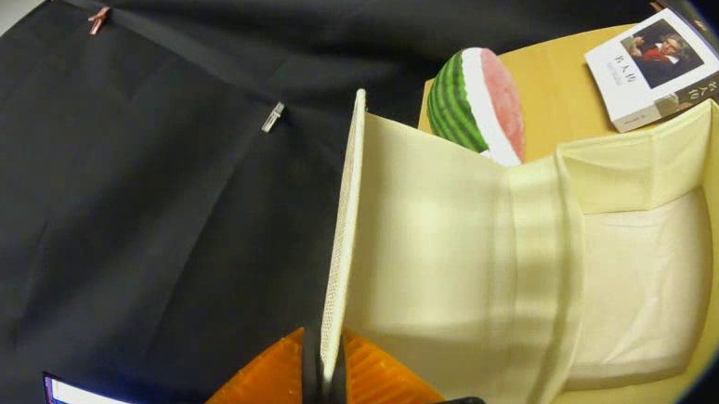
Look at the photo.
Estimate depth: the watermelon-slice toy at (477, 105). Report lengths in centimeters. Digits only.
39.9
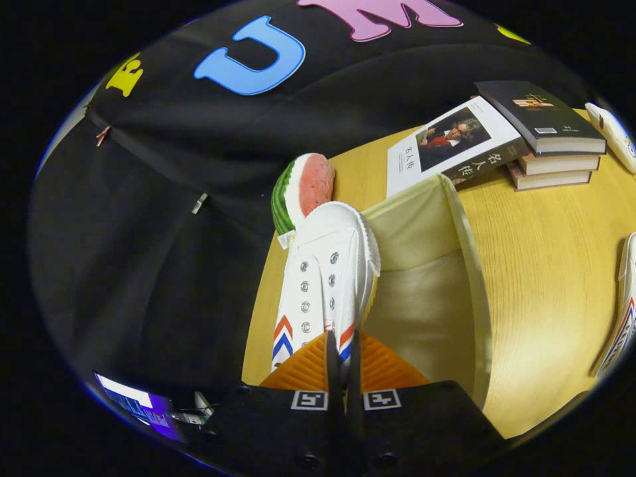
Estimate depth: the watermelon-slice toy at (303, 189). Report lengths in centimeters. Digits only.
46.5
